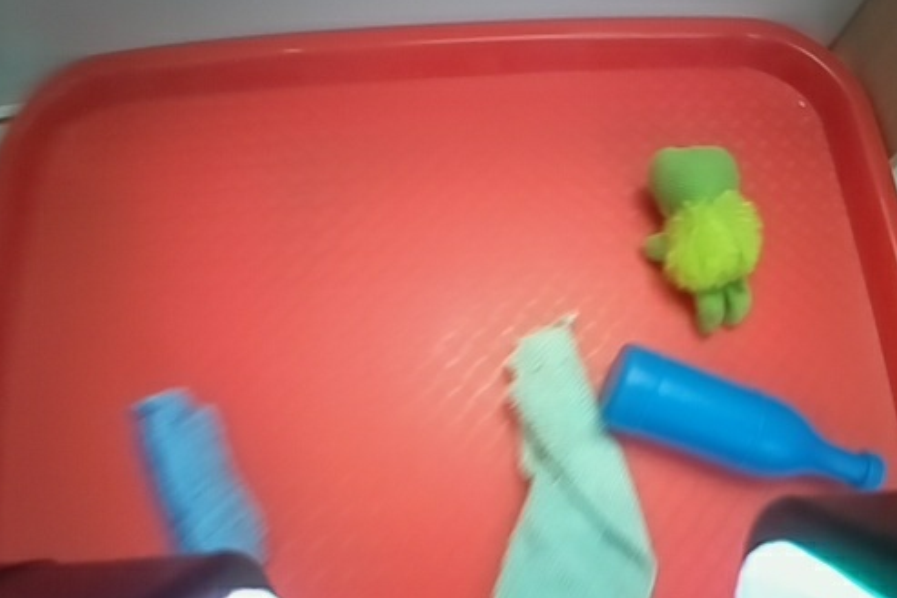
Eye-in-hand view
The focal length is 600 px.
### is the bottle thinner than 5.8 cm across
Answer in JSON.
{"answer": true}

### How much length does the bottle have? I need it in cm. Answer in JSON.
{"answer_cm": 11.2}

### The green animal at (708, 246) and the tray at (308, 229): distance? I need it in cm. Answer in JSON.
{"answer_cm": 16.5}

